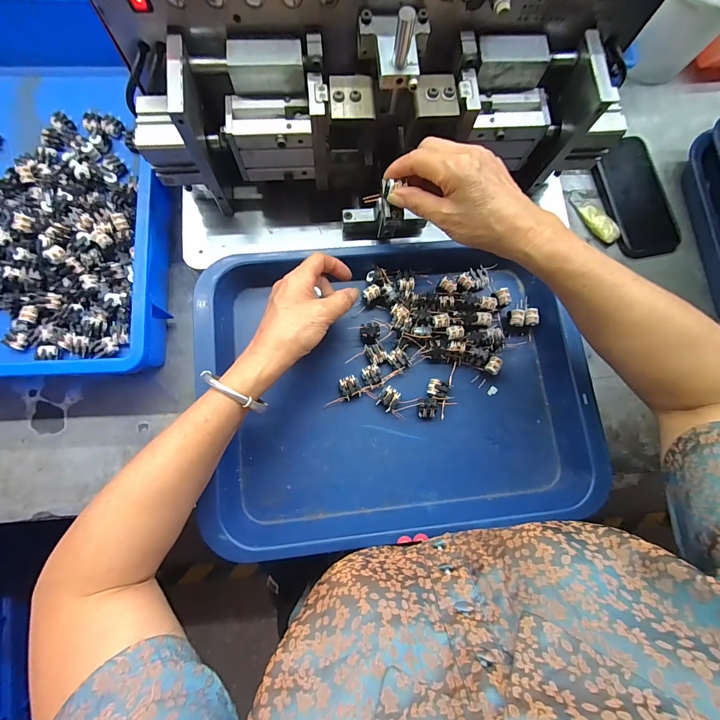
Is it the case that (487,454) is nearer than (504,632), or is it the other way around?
(504,632)

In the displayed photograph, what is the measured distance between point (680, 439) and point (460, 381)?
0.181 metres

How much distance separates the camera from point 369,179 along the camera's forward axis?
374mm

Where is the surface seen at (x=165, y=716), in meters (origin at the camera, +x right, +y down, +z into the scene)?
(-0.099, 0.182, 0.178)

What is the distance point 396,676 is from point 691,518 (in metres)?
0.210

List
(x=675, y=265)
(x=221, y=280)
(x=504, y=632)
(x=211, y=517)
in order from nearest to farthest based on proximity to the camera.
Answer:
(x=504, y=632), (x=211, y=517), (x=221, y=280), (x=675, y=265)

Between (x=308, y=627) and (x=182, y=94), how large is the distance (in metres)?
0.383

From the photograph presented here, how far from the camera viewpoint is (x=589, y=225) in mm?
463

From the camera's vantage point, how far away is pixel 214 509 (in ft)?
1.021

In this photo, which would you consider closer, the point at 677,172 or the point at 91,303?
the point at 91,303

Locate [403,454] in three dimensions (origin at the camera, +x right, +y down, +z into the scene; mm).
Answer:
(45, 99, 365)

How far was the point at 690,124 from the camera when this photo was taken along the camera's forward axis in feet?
1.625

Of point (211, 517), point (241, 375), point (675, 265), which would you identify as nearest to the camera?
point (241, 375)

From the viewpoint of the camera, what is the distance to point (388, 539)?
0.319 meters

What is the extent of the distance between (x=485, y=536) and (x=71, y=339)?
18.01 inches

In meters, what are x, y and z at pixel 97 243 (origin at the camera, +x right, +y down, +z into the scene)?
(-0.282, -0.125, 0.375)

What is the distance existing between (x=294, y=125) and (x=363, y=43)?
0.267ft

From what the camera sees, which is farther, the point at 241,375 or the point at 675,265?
the point at 675,265

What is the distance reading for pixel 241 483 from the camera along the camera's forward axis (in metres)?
0.351

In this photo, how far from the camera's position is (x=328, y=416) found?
14.32 inches

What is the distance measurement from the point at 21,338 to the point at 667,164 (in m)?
0.855

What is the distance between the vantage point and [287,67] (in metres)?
0.285

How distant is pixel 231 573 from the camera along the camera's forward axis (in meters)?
1.084
